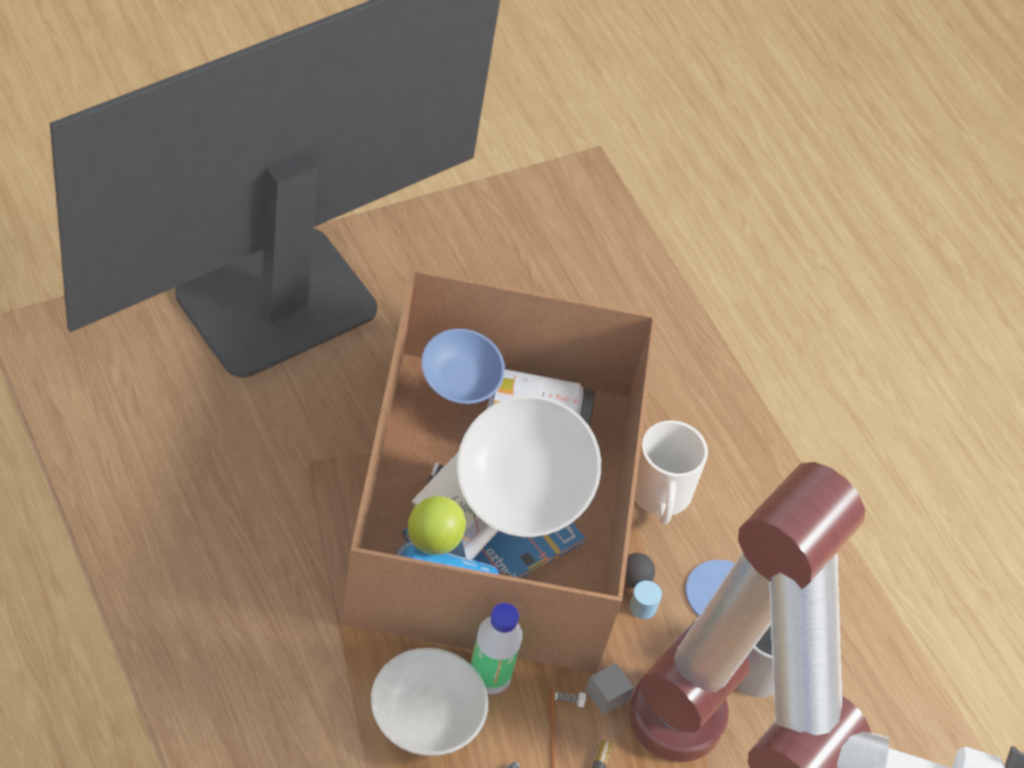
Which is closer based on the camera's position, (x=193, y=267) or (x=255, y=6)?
(x=193, y=267)

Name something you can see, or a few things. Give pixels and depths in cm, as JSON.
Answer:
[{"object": "bowl", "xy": [463, 366], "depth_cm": 244.1}, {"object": "bolt", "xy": [572, 698], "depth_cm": 228.1}]

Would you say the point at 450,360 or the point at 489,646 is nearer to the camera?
the point at 489,646

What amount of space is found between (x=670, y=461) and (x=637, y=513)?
0.280 ft

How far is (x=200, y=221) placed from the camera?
2328 mm

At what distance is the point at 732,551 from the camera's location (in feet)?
7.994

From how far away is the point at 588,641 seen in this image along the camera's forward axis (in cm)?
226.0

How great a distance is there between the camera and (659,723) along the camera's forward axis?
2.250 meters

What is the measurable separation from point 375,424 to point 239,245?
277 mm

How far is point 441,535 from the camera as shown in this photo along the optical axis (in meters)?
2.221

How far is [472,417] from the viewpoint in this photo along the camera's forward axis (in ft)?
8.193

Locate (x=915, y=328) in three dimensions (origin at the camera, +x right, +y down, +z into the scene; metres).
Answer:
(0.776, -0.107, 3.853)

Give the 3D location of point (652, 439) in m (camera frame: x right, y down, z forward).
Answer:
(0.171, 0.068, 2.442)

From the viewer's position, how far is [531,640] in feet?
7.469

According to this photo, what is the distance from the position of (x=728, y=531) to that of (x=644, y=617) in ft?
0.558

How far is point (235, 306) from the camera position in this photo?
254.1 centimetres

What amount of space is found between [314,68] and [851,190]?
201.6 cm

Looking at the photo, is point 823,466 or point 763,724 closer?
point 823,466
